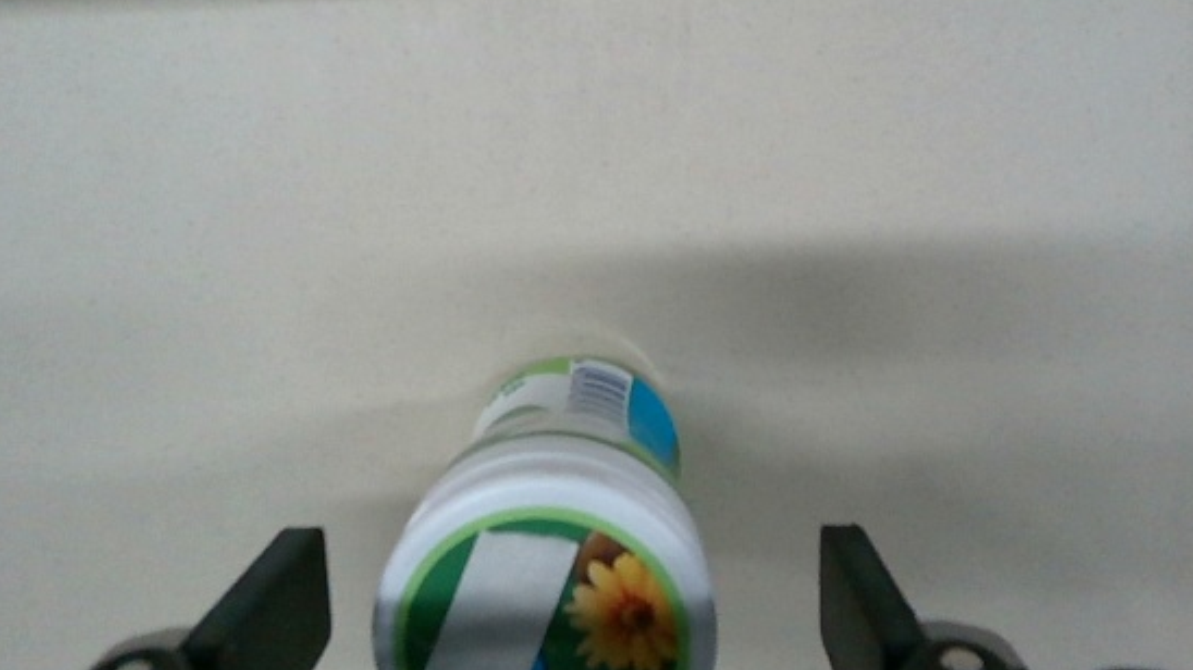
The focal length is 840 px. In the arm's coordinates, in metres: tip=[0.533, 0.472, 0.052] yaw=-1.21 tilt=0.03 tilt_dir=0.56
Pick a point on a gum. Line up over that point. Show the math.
Gum: pixel (547, 621)
Spot straight below the gripper: (578, 532)
Offset right in the image ≈ -0.003 m
Offset up in the image ≈ -0.002 m
Image right, in the arm's axes = (cos(yaw), sin(yaw)) = (cos(-1.21), sin(-1.21)) = (0.353, -0.936)
Image up, in the arm's axes = (-sin(yaw), cos(yaw)) = (0.936, 0.353)
Move = offset right * image right + offset up * image up = -0.003 * (0.353, -0.936) + (-0.002) * (0.936, 0.353) = (-0.003, 0.002) m
Goal = tip + move = (0.533, 0.472) + (-0.003, 0.002) = (0.530, 0.474) m
Length of the move = sqrt((-0.003)^2 + 0.002^2) = 0.004 m
Lined up before moving (within 0.02 m)? 0.004 < 0.02, so yes
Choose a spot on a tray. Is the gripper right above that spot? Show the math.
Tray: pixel (577, 157)
Spot straight below the gripper: (578, 532)
Offset right in the image ≈ -0.003 m
Offset up in the image ≈ 0.069 m
Image right, in the arm's axes = (cos(yaw), sin(yaw)) = (cos(-1.21), sin(-1.21)) = (0.353, -0.936)
Image up, in the arm's axes = (-sin(yaw), cos(yaw)) = (0.936, 0.353)
Move = offset right * image right + offset up * image up = -0.003 * (0.353, -0.936) + 0.069 * (0.936, 0.353) = (0.064, 0.027) m
Goal = tip + move = (0.533, 0.472) + (0.064, 0.027) = (0.597, 0.499) m
Length of the move = sqrt(0.064^2 + 0.027^2) = 0.069 m
Lined up (within 0.02 m)? 0.069 >= 0.02, so no
